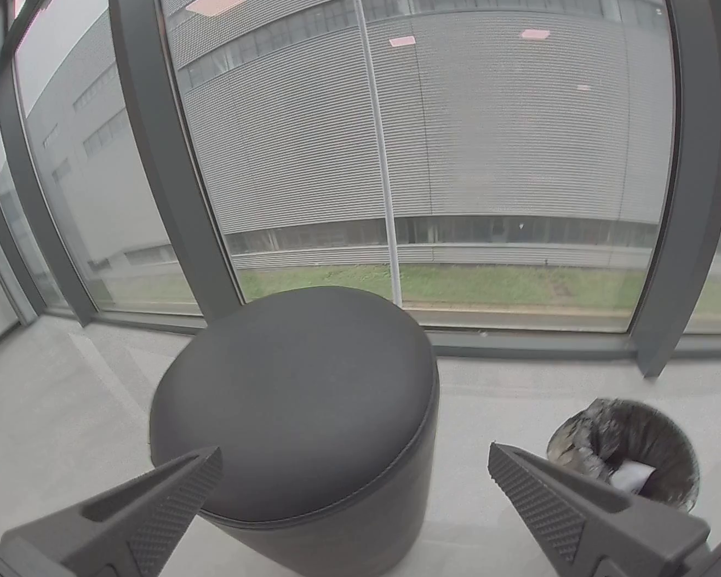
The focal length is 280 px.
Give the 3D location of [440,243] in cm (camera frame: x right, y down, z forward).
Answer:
(22.6, -12.8, 79.1)

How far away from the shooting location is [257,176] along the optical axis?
820 millimetres

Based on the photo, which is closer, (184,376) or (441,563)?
(184,376)

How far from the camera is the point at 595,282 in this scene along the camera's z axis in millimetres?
704

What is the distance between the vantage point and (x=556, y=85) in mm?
513

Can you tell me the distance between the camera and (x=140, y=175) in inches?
35.52

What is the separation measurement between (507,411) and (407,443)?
607 millimetres

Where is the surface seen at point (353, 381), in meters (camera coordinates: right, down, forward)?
(-0.006, 0.081, 0.240)

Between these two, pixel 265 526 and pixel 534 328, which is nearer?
pixel 265 526

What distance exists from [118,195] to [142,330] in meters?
0.700

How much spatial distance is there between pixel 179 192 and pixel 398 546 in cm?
102.3

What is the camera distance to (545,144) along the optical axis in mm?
591

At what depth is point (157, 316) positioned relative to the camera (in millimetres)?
1286

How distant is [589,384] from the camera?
65.8cm

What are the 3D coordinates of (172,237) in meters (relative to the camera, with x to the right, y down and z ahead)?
(-0.602, -0.172, 0.808)

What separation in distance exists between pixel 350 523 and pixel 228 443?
11.4 centimetres

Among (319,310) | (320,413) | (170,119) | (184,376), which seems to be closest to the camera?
(320,413)

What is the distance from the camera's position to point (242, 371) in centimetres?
26.7

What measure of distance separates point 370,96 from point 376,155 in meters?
0.154

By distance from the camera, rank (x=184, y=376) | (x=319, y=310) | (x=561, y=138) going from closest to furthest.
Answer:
1. (x=184, y=376)
2. (x=319, y=310)
3. (x=561, y=138)

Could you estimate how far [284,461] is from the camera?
0.595ft

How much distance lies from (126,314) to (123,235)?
0.552 m

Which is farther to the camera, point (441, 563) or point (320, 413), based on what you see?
point (441, 563)
